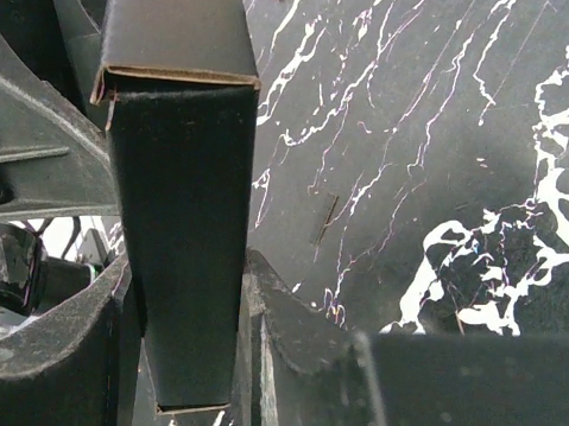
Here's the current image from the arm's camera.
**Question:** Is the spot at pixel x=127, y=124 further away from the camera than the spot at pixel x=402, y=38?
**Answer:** Nope

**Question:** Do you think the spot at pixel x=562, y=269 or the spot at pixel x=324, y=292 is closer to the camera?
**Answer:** spot at pixel x=562, y=269

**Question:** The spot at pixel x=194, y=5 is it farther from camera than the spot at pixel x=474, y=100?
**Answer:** Nope

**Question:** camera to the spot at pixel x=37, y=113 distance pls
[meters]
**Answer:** 0.168

